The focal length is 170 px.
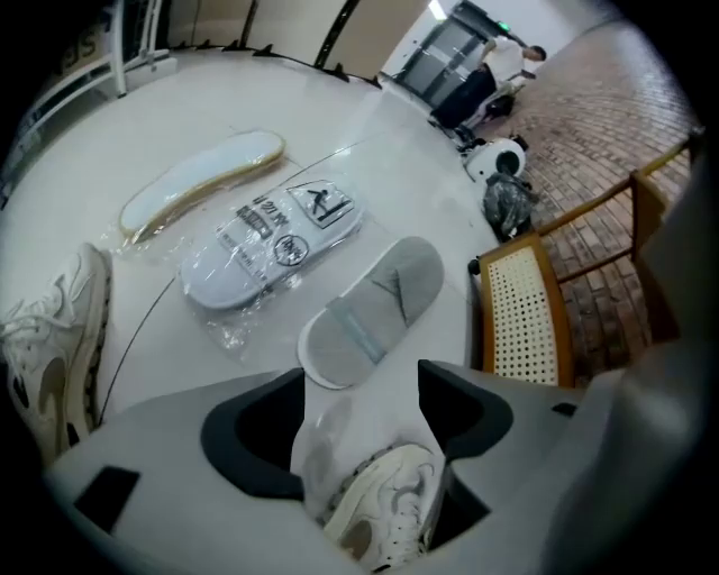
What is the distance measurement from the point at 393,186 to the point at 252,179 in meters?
0.275

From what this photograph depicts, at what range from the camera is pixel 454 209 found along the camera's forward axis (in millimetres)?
464

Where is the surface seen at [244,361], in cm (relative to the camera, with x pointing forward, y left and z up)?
(13.4, 11.1, -7.3)

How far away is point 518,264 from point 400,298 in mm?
274

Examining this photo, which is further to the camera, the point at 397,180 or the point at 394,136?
the point at 394,136

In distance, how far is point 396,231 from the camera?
285 mm

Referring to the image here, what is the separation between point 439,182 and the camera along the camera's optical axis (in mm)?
499

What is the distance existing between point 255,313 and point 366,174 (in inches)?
12.67

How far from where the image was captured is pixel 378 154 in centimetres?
37.2

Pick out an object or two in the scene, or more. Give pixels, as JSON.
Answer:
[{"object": "grey slipper", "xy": [372, 306]}]

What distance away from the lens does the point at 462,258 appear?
375 mm

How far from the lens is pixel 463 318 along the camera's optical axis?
11.98 inches

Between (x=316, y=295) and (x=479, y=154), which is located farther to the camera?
(x=479, y=154)

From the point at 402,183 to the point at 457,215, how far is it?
8.69 inches

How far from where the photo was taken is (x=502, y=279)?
0.970 ft

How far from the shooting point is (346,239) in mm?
229

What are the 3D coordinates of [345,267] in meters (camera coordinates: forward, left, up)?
(0.213, 0.020, 0.021)

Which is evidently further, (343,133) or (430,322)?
(343,133)
